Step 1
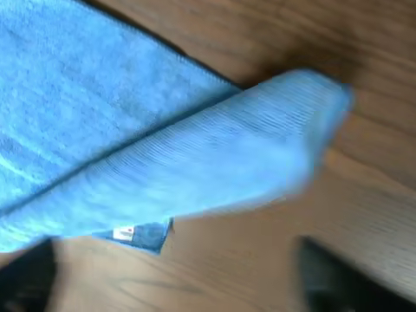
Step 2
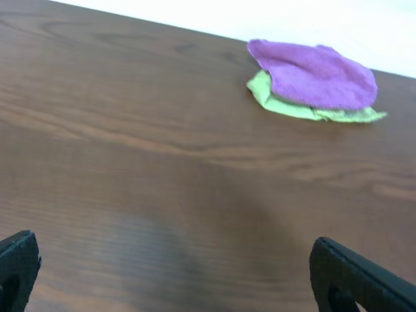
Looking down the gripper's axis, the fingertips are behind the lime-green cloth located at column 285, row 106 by 35.9 cm.
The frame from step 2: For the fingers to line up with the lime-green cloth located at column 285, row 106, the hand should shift 17.4 cm right.
